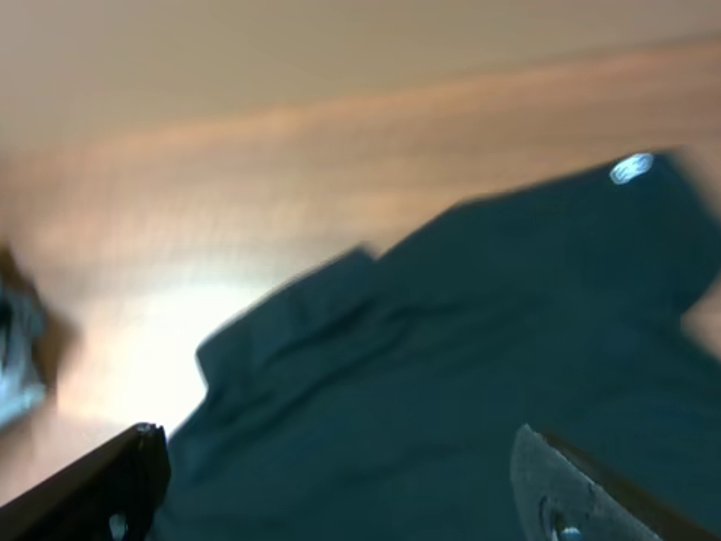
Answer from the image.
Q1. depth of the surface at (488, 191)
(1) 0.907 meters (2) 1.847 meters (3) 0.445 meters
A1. 3

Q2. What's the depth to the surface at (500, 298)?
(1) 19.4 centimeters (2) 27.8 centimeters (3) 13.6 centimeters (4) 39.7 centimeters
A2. 4

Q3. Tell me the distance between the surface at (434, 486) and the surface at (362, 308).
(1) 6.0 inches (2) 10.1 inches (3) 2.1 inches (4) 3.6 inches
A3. 1

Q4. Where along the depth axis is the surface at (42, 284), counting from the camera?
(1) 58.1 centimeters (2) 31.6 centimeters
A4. 1

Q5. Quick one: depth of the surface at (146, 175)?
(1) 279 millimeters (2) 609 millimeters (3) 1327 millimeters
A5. 2

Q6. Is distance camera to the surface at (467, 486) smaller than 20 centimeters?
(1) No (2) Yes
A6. 1

